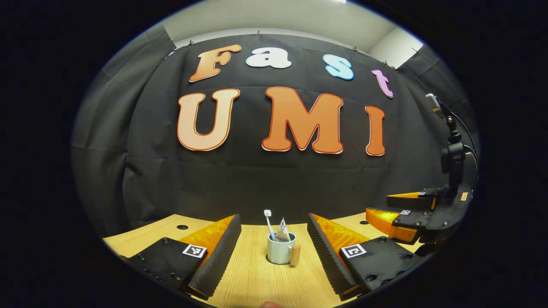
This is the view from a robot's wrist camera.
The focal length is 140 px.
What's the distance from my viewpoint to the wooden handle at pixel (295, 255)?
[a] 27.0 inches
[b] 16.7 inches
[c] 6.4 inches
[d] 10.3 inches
d
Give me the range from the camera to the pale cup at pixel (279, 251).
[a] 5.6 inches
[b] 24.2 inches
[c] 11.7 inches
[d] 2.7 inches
c
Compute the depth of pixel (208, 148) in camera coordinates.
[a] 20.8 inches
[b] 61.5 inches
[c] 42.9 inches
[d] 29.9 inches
a
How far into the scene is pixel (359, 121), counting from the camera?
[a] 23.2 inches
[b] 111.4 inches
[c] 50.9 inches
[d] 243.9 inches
a
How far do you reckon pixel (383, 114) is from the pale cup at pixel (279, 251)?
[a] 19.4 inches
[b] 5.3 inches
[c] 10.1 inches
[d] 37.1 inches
d
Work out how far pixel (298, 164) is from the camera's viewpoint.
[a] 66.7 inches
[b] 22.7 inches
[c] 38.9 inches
b
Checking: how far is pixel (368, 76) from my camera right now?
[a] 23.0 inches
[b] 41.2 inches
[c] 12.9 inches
a
